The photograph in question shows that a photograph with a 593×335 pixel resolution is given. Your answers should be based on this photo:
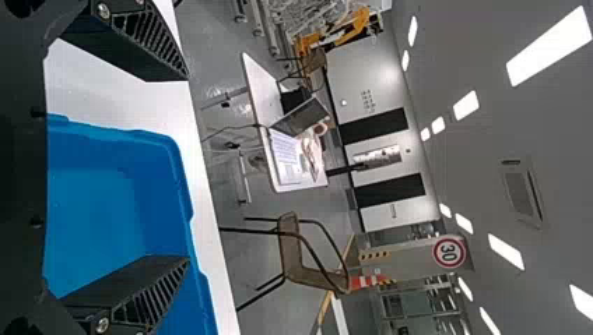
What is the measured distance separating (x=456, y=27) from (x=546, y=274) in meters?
3.584

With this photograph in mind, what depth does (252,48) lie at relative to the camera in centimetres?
374.2

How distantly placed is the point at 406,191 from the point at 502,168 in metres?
4.767

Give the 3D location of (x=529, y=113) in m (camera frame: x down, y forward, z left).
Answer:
(-0.556, 3.189, -2.416)

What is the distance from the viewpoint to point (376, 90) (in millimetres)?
8292

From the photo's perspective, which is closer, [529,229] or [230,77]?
[230,77]

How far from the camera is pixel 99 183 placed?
393 mm

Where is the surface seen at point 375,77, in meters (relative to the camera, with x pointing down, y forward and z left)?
(-2.420, 8.255, -2.019)

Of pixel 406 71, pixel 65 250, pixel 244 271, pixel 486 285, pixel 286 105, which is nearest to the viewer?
pixel 65 250

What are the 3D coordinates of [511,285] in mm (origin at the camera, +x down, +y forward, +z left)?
(1976, 4962, -3461)

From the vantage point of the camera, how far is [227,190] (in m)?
2.304

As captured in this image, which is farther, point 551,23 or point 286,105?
point 551,23

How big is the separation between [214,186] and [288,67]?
368.2cm

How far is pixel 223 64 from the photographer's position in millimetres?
2830

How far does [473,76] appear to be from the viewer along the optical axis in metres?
4.423

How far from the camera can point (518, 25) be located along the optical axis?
2999mm

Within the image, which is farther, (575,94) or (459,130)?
(459,130)

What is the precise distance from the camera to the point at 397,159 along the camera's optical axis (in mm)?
8556

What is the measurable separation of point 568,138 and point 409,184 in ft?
20.002

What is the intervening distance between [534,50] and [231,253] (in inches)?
122.28

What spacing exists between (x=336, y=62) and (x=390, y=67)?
4.847ft

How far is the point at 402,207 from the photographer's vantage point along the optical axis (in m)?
8.774

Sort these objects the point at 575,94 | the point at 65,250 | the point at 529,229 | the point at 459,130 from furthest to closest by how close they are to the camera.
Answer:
the point at 459,130 → the point at 529,229 → the point at 575,94 → the point at 65,250
